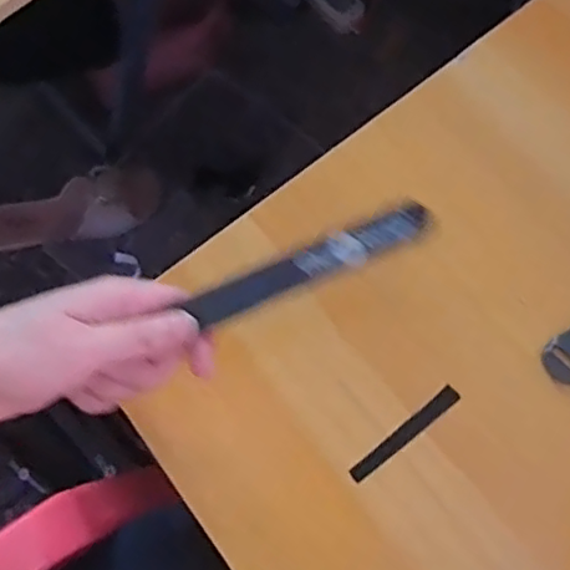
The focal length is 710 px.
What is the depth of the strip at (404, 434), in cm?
37.9
